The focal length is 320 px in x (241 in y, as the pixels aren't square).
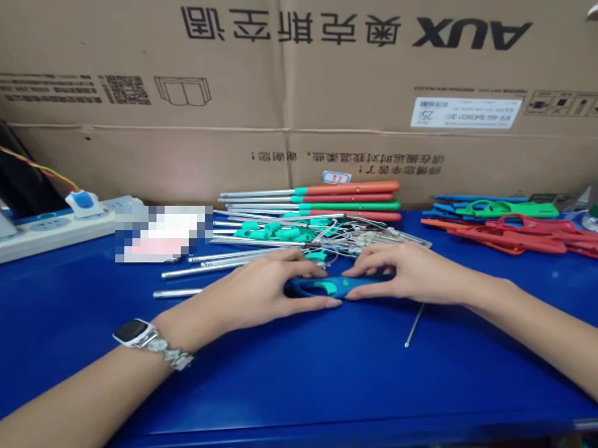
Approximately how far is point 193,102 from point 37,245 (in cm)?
30.7

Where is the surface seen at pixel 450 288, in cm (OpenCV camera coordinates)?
(13.5, 7.7, 27.2)

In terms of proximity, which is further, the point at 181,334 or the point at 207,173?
the point at 207,173

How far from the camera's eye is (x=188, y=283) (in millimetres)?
399

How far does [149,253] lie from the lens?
1.474ft

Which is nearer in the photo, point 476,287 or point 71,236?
point 476,287

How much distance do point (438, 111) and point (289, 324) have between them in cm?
39.5

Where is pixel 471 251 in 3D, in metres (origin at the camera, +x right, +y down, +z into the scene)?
(0.255, 0.054, 0.447)

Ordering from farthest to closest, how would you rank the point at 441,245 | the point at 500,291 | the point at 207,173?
1. the point at 207,173
2. the point at 441,245
3. the point at 500,291

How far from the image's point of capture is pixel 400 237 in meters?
0.444

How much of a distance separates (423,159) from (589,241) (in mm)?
281

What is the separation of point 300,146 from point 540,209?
39.2 centimetres

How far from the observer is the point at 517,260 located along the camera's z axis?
421 mm

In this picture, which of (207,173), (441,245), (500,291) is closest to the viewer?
(500,291)

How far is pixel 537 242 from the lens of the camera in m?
0.405

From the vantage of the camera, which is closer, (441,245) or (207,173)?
(441,245)

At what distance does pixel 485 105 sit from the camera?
40.6 cm

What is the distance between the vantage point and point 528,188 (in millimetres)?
507

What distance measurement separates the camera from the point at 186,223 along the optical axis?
1.599 ft

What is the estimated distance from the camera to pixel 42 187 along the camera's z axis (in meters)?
0.550

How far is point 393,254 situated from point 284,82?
309mm

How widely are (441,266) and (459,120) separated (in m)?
0.289

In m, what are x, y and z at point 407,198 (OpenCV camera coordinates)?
(0.184, -0.057, 0.527)
